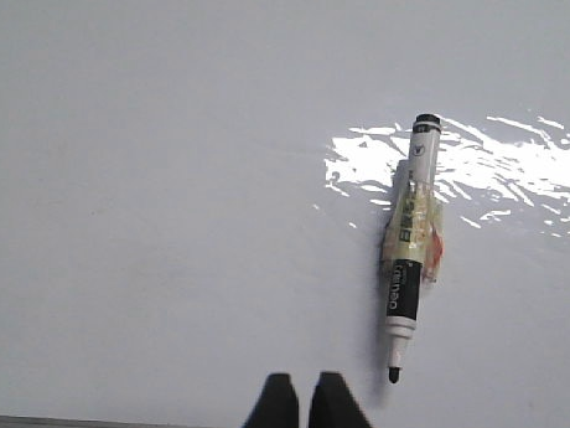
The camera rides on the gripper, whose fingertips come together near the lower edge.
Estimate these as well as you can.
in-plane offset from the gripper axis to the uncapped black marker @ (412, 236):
right: 5.3 cm, down: 2.8 cm
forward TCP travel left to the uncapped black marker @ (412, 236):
17.7 cm
